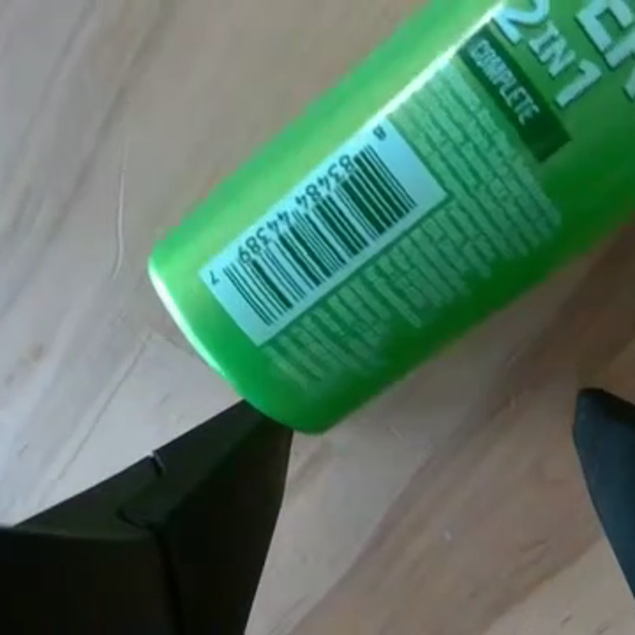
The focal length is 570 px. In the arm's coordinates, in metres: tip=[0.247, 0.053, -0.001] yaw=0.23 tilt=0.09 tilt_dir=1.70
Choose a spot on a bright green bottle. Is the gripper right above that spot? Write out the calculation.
Bright green bottle: at (531, 112)
Where the gripper would land: (434, 423)
Error right in the image ≈ 0.006 m
Error up in the image ≈ 0.053 m
Image right, in the arm's axes = (cos(yaw), sin(yaw)) = (cos(0.23), sin(0.23)) = (0.974, 0.228)
Image up, in the arm's axes = (-sin(yaw), cos(yaw)) = (-0.228, 0.974)
Move = error right × image right + error up × image up = 0.006 × (0.974, 0.228) + 0.053 × (-0.228, 0.974) = (-0.006, 0.053) m
New position = tip + move = (0.247, 0.053) + (-0.006, 0.053) = (0.241, 0.106) m
Length of the move = √((-0.006)² + 0.053²) = 0.053 m
Lined up (within 0.02 m)? 0.053 ≥ 0.02, so no
